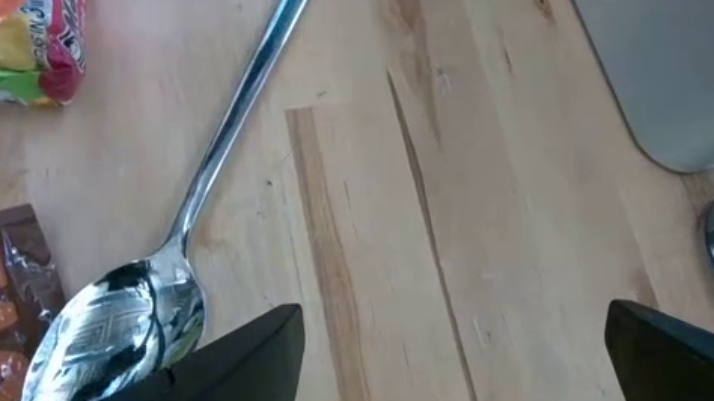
[request] Under 4 cm from my fingertips to the steel spoon at 109,339?
[reply] No.
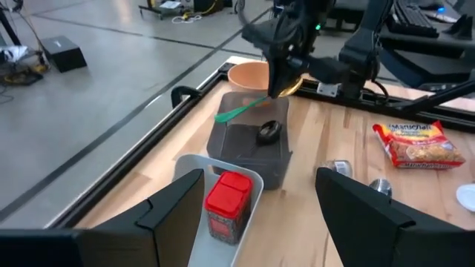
[request] Under 30 cm from my fingertips to the red box at 227,205?
[reply] Yes.
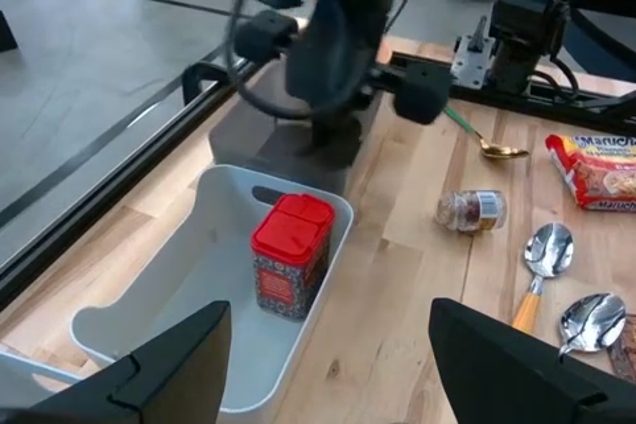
[request] Under 20 cm from my fingertips to the white bin at 206,226?
[reply] No.
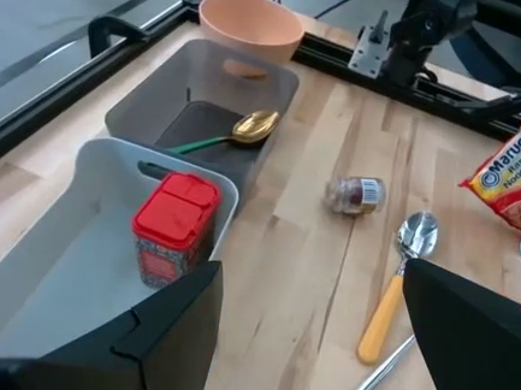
[request] Under 10 cm from my fingertips to the red-lidded container at 171,222?
[reply] No.
